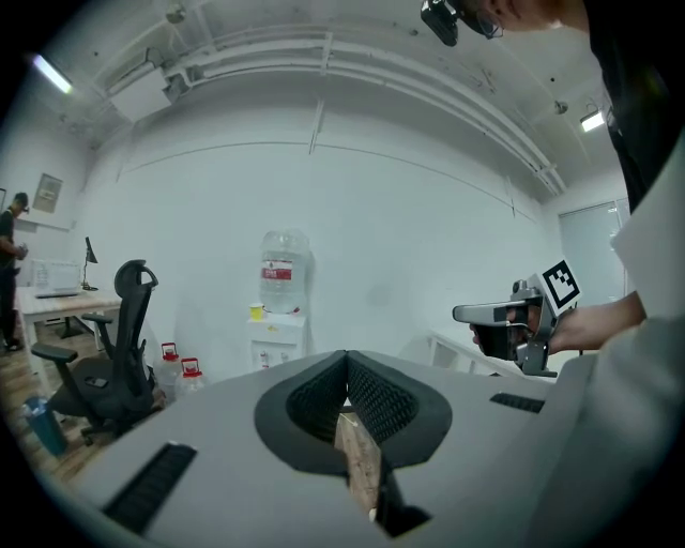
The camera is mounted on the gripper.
**Question:** what is distance of the surface at (x=444, y=363) to the camera
Give it in centimeters. Answer in a sentence.
**Answer:** The camera is separated from the surface at (x=444, y=363) by 103.9 cm.

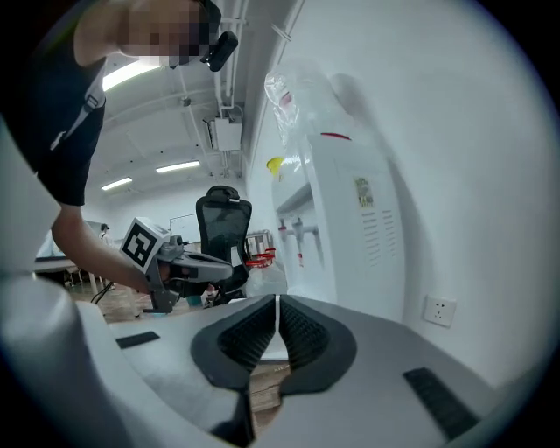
**Question:** what is distance of the surface at (x=249, y=261) to the camera
Give it in centimeters. Answer in a sentence.
**Answer:** The camera is separated from the surface at (x=249, y=261) by 76.2 cm.

